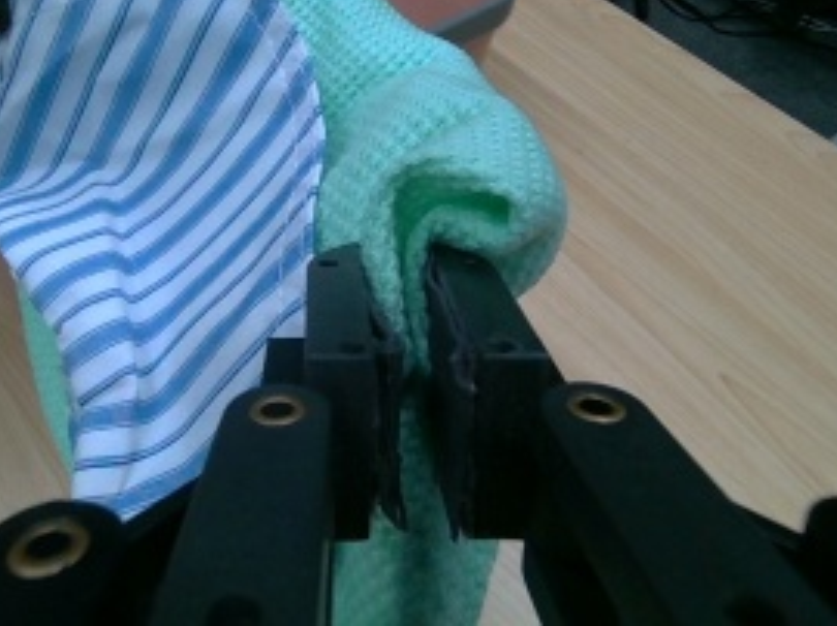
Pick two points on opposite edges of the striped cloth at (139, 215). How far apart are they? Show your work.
Actual size ≈ 6.9 cm
Opposite edges: (18, 277), (320, 125)
Size in pixels = √((320 - 18)² + (277 - 125)²) = 338 px
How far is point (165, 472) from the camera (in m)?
0.111
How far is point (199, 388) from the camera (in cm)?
12.0
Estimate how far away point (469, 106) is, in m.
0.107
